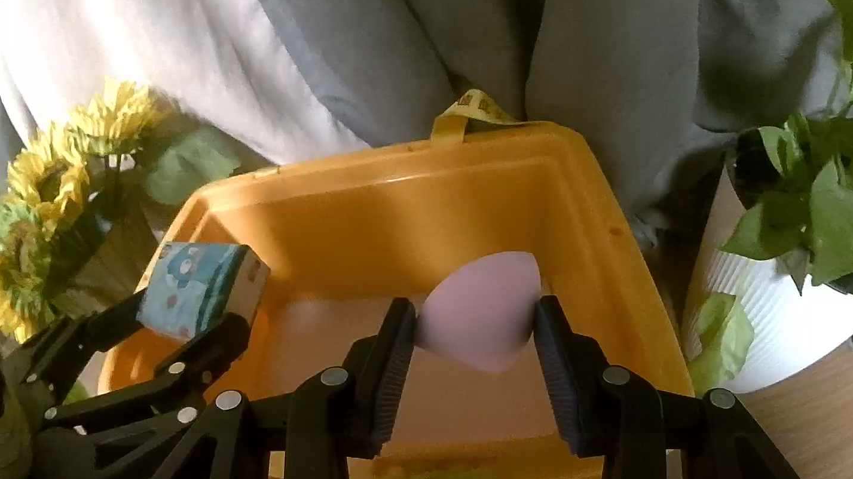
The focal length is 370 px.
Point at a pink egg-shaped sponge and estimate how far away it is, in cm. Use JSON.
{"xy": [477, 318], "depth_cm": 11.2}
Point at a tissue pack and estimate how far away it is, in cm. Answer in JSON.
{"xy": [199, 291], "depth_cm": 13.2}
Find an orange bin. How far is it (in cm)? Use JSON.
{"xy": [361, 204], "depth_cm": 23.6}
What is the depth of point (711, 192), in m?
0.291
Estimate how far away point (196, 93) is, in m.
0.222
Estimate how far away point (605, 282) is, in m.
0.147
